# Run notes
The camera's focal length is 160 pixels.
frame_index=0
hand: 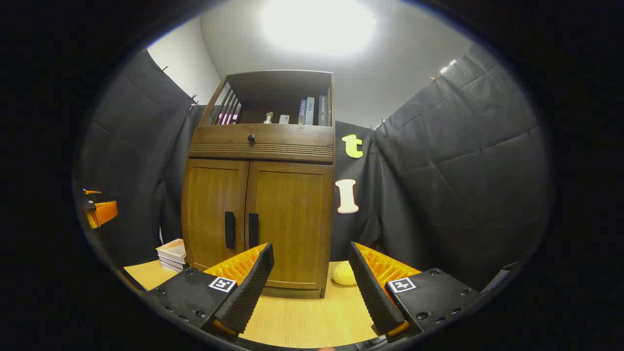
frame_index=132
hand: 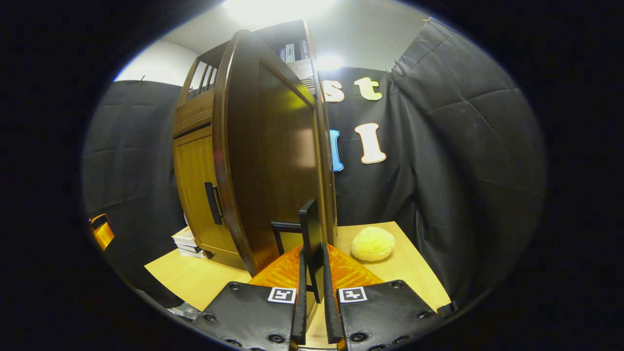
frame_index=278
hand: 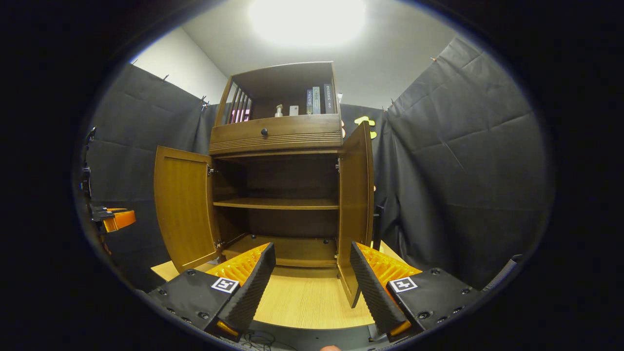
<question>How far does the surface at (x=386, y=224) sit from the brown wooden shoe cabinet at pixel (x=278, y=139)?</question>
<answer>approximately 112.7 cm</answer>
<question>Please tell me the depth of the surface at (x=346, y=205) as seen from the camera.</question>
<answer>approximately 43.1 cm</answer>
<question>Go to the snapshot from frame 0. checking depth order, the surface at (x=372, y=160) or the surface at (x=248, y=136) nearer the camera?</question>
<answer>the surface at (x=248, y=136)</answer>
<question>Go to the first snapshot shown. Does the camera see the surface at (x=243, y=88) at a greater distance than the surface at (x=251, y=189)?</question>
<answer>yep</answer>
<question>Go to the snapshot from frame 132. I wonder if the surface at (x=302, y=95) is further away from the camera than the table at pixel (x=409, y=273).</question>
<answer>nope</answer>
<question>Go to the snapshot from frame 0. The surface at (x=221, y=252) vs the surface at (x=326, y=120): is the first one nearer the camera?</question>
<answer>yep</answer>
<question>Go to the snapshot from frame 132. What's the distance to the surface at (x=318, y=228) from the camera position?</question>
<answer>approximately 12.8 cm</answer>
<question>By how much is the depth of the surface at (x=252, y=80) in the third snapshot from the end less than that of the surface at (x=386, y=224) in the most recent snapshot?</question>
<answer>51.3 cm</answer>
